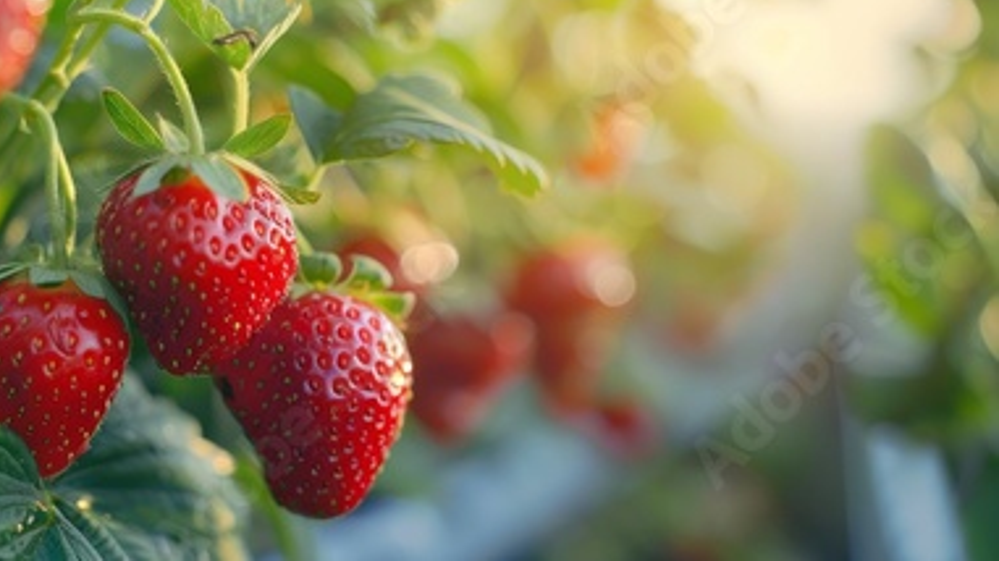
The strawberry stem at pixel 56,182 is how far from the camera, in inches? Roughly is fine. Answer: 16 inches
